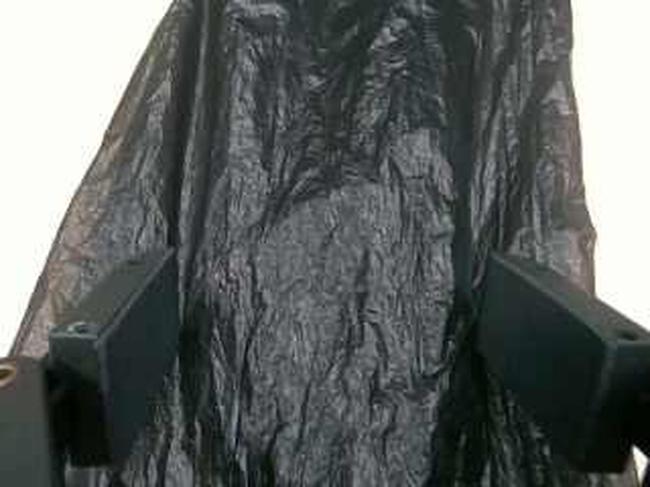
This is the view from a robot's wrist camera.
Of the spot at pixel [252, 84] and the spot at pixel [90, 412], the camera is closer to the spot at pixel [90, 412].
From the spot at pixel [167, 425] to the bag at [342, 153] it is 8 cm.
Measured from the camera, the bag at [342, 153] is 12 cm away.
From the viewpoint of this photo, the spot at pixel [340, 345] is 10 cm away.
The spot at pixel [338, 197] has a depth from the camera of 11 cm.
Looking through the camera, the spot at pixel [133, 362] is about 7 cm away.
The estimated depth of the spot at pixel [490, 76] from the camera is 13 cm.
Relative to the camera, the spot at pixel [167, 425] sits at a depth of 9 cm.
